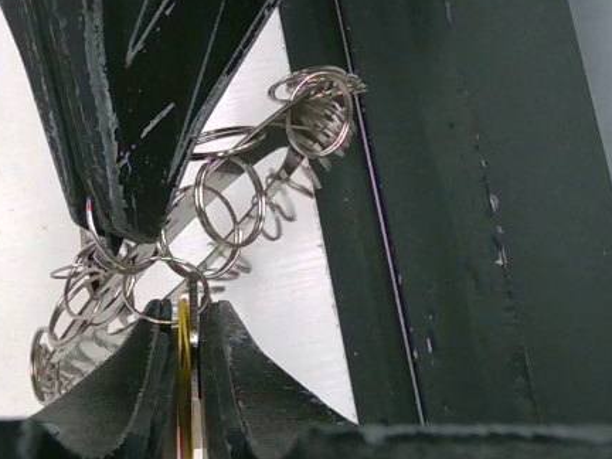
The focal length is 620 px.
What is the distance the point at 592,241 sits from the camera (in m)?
0.378

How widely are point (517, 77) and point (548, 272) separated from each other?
0.116 meters

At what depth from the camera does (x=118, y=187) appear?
4.77 inches

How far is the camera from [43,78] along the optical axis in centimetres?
11.7

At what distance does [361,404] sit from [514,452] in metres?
0.347

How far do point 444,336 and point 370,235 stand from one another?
0.072 m

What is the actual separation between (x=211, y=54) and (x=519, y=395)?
0.301 metres

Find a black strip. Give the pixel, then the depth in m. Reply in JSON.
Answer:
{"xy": [473, 176], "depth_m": 0.383}

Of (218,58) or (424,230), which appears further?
(424,230)

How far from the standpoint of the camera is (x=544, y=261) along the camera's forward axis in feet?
1.236

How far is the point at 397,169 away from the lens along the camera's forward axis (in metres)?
0.384

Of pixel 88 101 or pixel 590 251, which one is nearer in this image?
pixel 88 101

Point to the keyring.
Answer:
[225,197]

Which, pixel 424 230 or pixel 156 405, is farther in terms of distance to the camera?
pixel 424 230

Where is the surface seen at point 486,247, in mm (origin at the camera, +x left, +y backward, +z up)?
(-102, -378, -11)

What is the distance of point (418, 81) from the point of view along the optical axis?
389mm

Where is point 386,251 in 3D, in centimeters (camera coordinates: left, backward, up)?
(-4.6, -38.0, -1.3)

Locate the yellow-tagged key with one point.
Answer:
[183, 369]

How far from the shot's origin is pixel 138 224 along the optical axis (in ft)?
0.417

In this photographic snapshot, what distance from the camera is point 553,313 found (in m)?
0.373
